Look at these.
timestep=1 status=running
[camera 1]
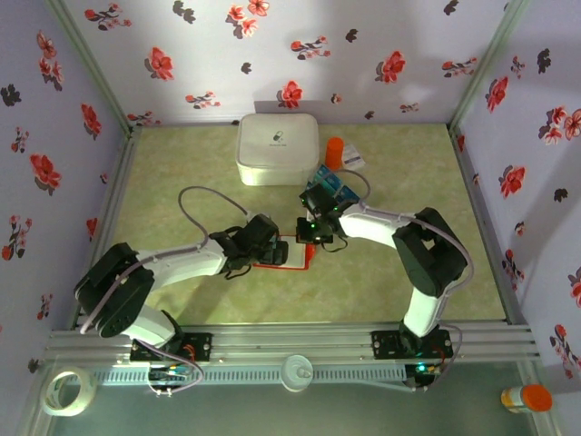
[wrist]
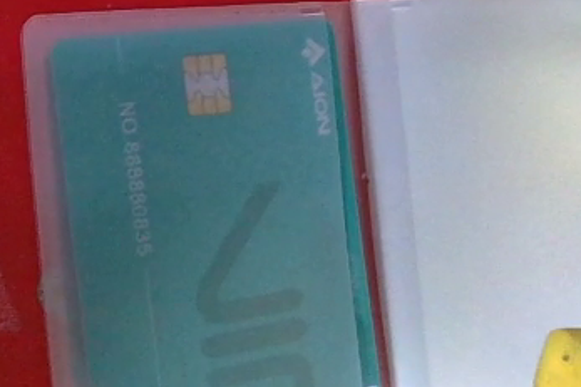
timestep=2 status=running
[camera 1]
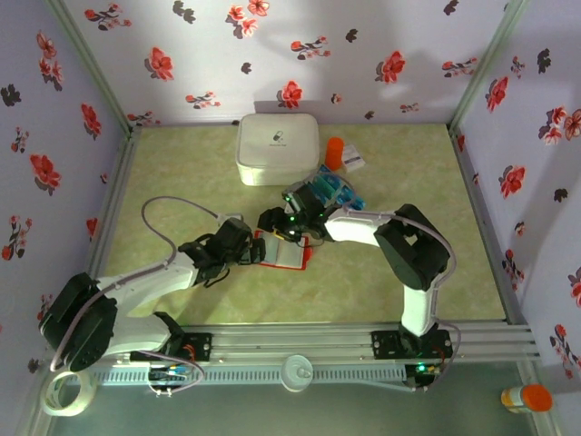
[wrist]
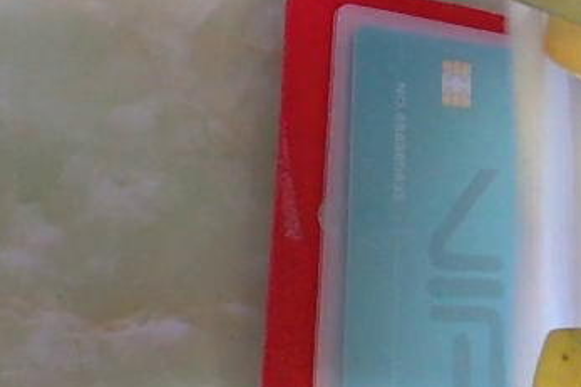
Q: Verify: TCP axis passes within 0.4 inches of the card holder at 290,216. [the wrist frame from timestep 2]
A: no
